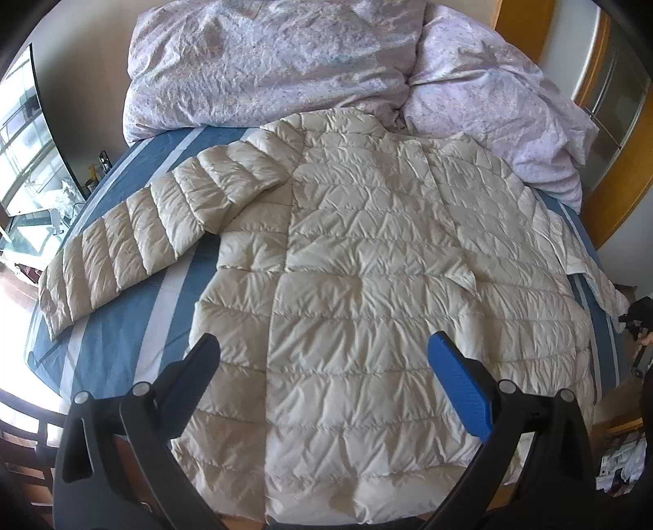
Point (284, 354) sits 19 cm from the camera.
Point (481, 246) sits 27 cm from the camera.
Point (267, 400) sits 17 cm from the camera.
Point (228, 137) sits 39 cm from the camera.
